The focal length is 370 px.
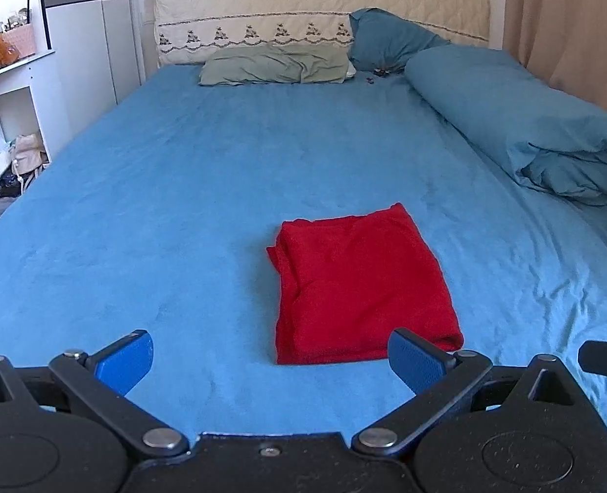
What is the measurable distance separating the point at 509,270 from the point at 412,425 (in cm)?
56.1

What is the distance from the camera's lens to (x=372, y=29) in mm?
1470

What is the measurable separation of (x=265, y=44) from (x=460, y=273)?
4.972 feet

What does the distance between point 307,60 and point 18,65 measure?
1.069m

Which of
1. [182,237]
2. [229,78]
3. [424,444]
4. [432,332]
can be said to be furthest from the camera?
[229,78]

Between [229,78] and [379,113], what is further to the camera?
[229,78]

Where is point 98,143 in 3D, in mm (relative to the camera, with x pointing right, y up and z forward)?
(-562, 289, 867)

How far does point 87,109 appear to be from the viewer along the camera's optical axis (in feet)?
3.870

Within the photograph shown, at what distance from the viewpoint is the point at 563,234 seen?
598mm

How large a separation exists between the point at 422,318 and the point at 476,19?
180.0 cm

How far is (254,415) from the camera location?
34.2cm

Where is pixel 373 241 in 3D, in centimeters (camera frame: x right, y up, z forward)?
(10.8, 0.8, 56.2)

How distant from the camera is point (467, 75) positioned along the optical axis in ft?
3.041

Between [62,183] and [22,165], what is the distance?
496 millimetres

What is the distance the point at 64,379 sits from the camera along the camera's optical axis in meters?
0.072

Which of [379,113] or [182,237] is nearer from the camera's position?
[182,237]

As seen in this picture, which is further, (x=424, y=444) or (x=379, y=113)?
(x=379, y=113)

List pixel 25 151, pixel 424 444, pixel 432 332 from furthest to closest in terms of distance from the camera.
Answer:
pixel 25 151 → pixel 432 332 → pixel 424 444

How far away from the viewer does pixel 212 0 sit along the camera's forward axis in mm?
1427

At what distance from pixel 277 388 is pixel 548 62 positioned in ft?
4.589

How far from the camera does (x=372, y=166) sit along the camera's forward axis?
78.8 cm

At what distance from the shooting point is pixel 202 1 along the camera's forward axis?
1.427 m

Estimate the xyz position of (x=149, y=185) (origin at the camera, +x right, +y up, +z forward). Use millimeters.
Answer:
(-313, 125, 694)
